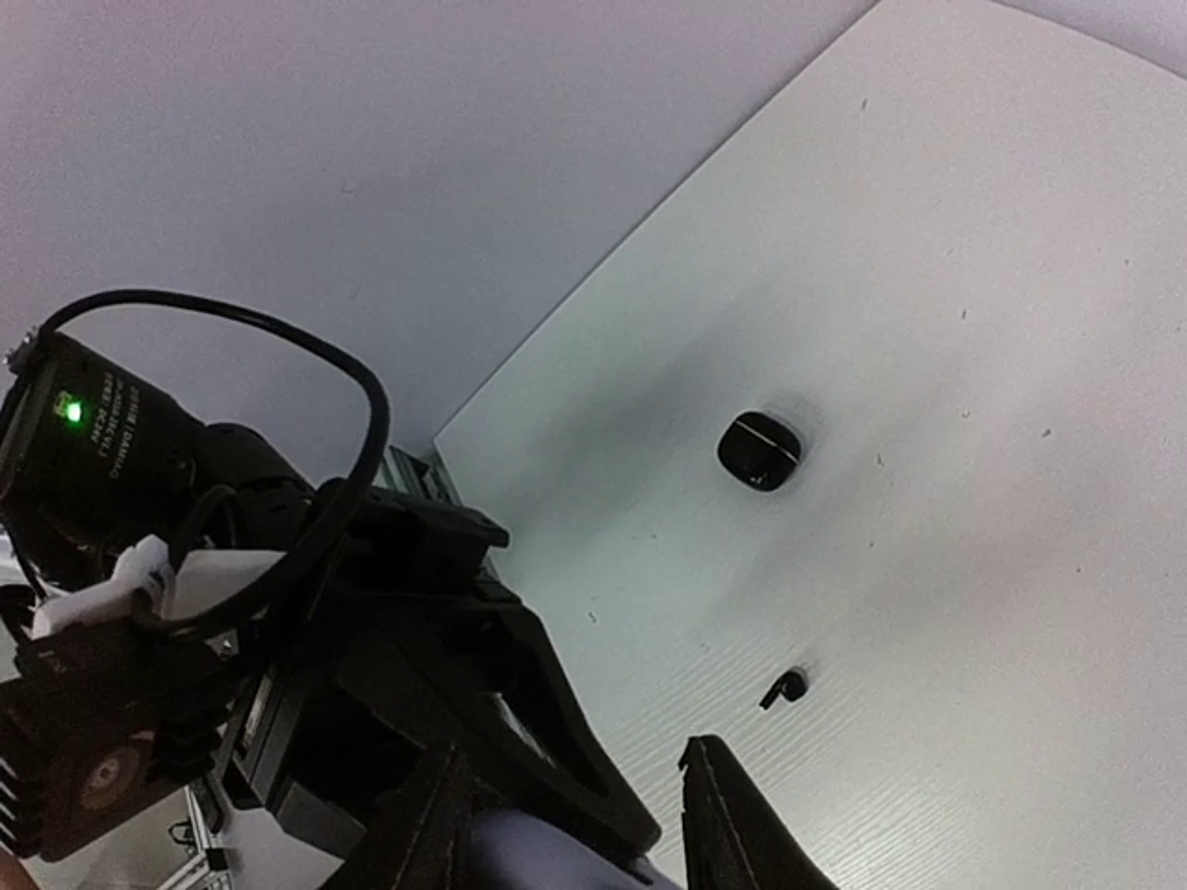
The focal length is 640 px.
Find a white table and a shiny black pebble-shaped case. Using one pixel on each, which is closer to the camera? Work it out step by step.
White table: at (963, 464), depth ~ 33.5 cm
Shiny black pebble-shaped case: at (761, 449), depth ~ 39.6 cm
Compare the depths: 33.5 < 39.6
Closer to the camera: white table
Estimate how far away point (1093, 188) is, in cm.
32.5
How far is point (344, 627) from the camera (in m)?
0.133
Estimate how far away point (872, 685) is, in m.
0.322
